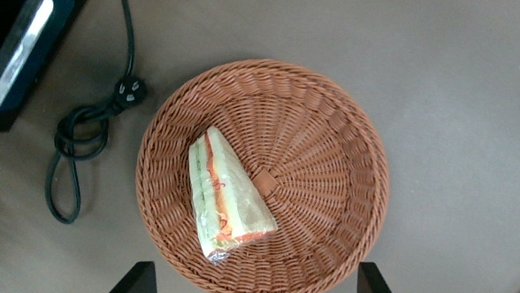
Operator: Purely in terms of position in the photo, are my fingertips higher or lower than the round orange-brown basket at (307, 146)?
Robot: Lower
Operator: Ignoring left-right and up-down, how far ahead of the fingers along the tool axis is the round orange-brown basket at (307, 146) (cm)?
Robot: About 26.2 cm
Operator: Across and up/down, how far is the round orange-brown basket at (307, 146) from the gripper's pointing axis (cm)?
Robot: 4.0 cm to the right; 2.3 cm up
